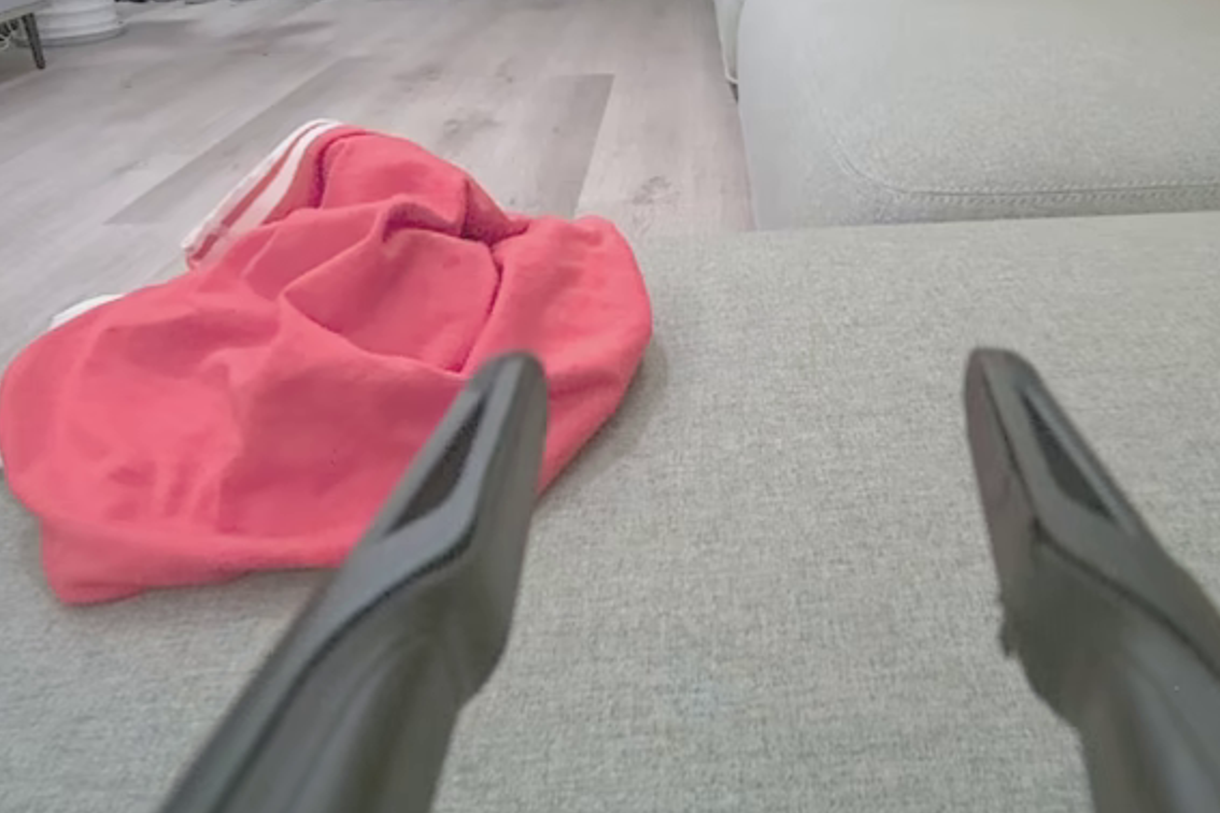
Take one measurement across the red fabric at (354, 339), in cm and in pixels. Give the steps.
True size ≈ 19.8 cm
Edge pixels: (6, 468), (622, 241)
Size in the image = √((622 - 6)² + (468 - 241)²) = 656 px
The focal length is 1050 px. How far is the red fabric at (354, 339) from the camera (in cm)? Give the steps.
Distance = focal length · true size / size in the image = 1050 · 19.8 / 656 = 31.7 cm
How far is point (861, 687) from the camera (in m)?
0.232
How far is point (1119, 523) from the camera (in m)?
0.081
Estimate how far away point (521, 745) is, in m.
0.223
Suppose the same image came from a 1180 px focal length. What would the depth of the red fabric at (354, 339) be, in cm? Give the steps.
Distance = focal length · true size / size in the image = 1180 · 19.8 / 656 = 35.6 cm
